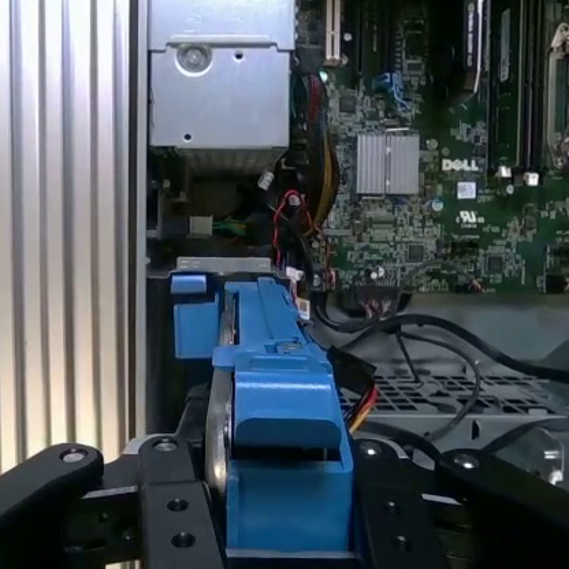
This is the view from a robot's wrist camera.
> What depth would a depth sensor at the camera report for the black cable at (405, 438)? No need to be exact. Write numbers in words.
Three hundred fourteen millimetres
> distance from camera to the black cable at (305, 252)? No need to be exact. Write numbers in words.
Three hundred thirty-three millimetres
